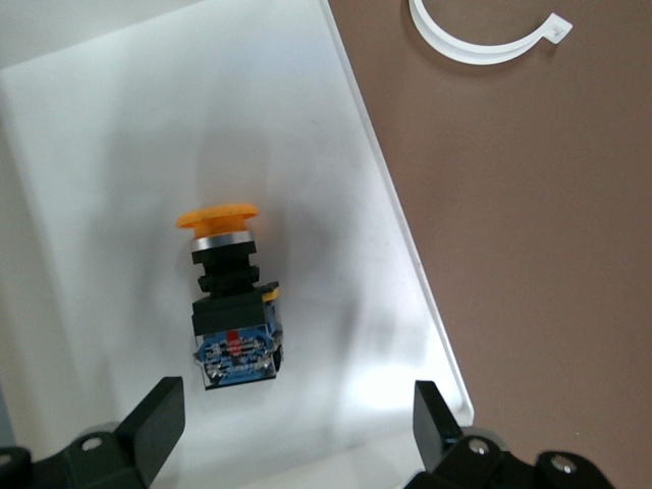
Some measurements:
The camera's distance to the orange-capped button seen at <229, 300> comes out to 7.0 inches.
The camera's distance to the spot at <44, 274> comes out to 8.3 inches.
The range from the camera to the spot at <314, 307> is 8.1 inches.
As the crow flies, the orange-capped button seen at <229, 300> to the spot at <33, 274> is 4.7 inches.
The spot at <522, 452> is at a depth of 15.8 inches.
